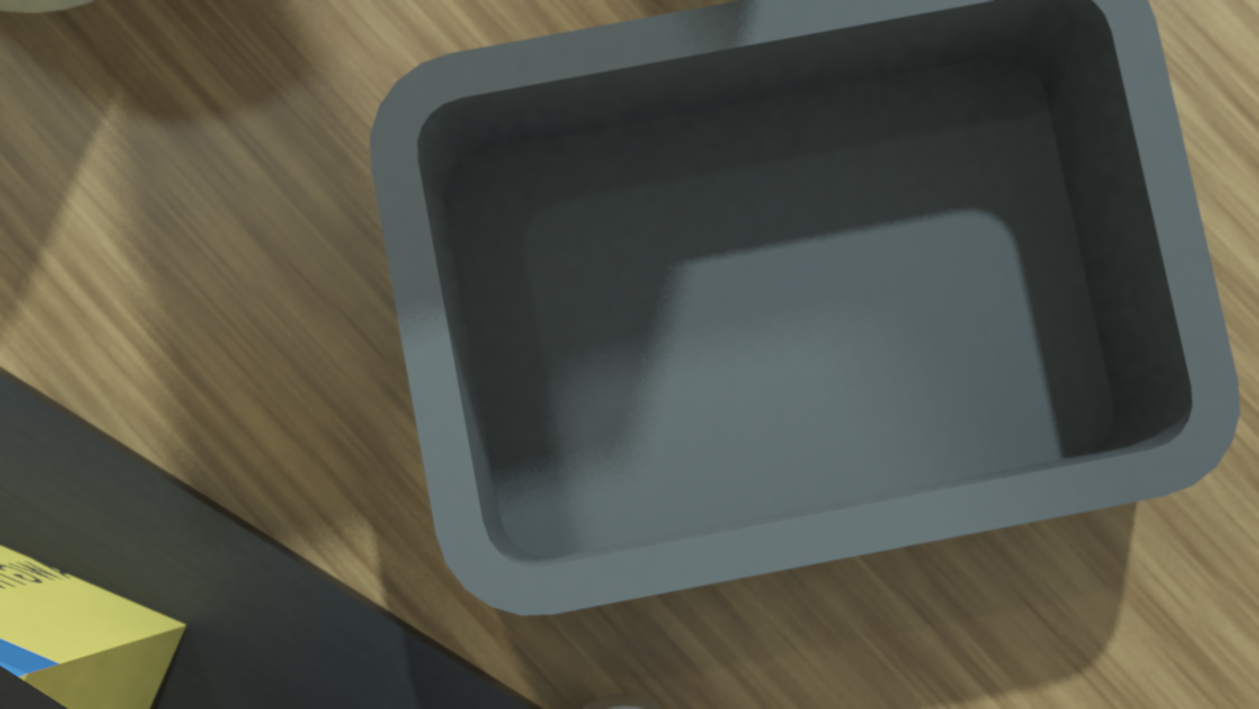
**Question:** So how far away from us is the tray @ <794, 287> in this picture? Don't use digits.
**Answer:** two hundred fifty-seven millimetres

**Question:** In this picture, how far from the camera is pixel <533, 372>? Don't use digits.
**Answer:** two hundred fifty-five millimetres

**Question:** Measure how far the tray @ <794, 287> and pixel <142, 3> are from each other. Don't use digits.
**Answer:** one hundred twenty-four millimetres

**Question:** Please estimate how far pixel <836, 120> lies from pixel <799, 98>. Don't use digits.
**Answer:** eight millimetres

